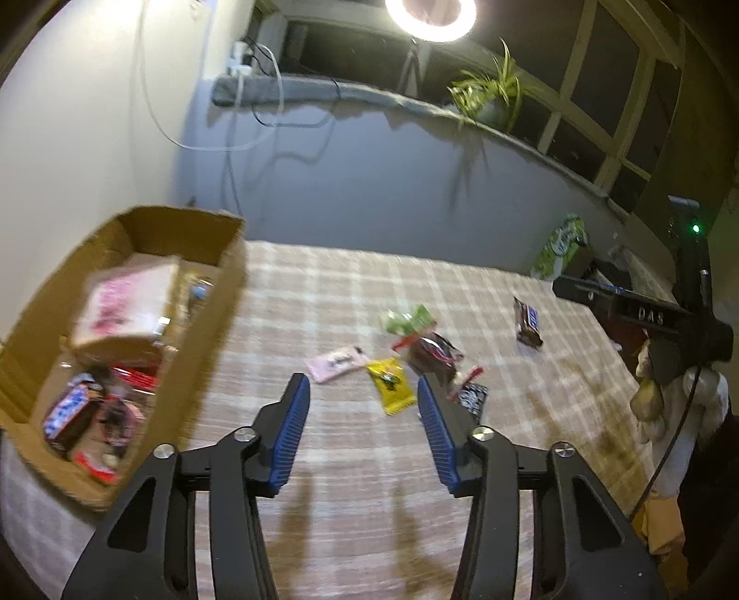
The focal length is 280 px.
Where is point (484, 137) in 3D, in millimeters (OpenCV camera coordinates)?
(318, -452, 611)

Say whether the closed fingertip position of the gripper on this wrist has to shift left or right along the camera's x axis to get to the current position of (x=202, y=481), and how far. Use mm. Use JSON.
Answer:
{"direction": "left", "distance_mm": 46}

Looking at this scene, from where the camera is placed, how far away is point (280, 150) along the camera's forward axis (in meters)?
0.59

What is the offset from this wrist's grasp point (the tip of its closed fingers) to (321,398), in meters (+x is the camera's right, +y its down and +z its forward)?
(-0.033, 0.035, 0.077)

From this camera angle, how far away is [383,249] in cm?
83.6

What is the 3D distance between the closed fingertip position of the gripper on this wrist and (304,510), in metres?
0.10

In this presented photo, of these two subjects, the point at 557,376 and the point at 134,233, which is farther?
the point at 557,376

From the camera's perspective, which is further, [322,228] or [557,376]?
[322,228]

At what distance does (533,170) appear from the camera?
677 mm

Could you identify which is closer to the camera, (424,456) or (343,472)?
(343,472)

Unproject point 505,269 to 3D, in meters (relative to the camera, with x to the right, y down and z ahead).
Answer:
(0.513, -0.138, 0.945)

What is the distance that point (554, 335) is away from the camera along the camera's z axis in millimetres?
339

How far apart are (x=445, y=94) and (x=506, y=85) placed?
2.072 ft

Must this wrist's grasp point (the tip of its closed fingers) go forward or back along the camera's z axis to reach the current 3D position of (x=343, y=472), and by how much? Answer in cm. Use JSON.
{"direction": "forward", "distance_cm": 3.8}

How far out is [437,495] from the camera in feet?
0.55

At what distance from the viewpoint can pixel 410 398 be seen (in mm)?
222

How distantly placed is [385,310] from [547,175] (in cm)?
79.2

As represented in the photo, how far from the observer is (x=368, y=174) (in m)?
0.67

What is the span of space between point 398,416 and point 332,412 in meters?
0.05

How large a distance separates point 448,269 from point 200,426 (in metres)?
0.35

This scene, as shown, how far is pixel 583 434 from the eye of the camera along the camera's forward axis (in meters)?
0.22

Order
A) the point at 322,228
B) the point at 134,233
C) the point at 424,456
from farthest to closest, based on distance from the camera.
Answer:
the point at 322,228 → the point at 134,233 → the point at 424,456

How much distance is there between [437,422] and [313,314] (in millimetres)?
197

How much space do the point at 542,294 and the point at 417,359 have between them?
0.30 m

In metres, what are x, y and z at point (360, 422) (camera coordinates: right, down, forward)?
(-0.003, 0.086, 0.200)

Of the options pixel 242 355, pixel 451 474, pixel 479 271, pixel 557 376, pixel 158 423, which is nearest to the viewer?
pixel 451 474

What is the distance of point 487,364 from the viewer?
272 mm
